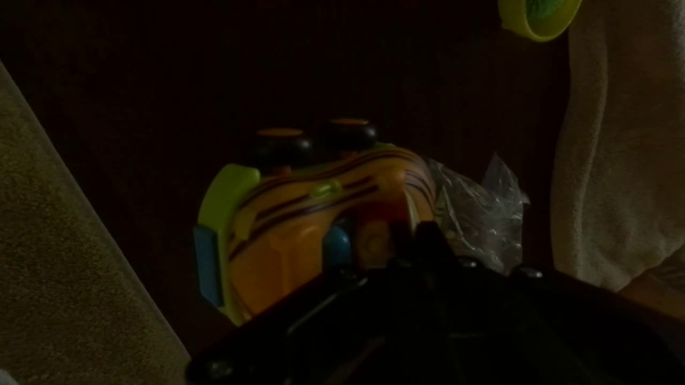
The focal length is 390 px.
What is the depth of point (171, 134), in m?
0.22
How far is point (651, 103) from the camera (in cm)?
41.2
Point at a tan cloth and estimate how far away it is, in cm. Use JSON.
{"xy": [86, 333], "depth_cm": 24.1}
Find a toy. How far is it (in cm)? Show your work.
Location: (538, 19)
Edge pixels: (502, 20), (571, 20)
Size in pixels = 571 − 502 = 69 px
Real size ≈ 5.1 cm
Depth = focal length × real size / size in pixels = 390 × 5.1 / 69 = 28.8 cm
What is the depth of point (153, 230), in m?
0.24
